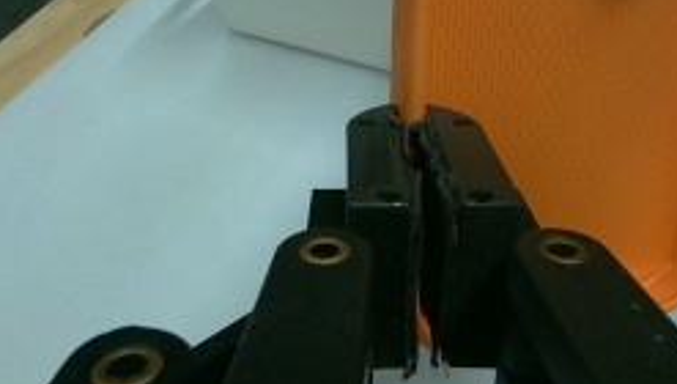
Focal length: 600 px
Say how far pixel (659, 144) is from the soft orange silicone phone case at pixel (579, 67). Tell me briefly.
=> 42 mm or so.
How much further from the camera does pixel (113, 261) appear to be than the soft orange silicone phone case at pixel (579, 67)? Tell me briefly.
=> Estimated 176 mm.
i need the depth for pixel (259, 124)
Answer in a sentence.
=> I'd estimate 321 mm.
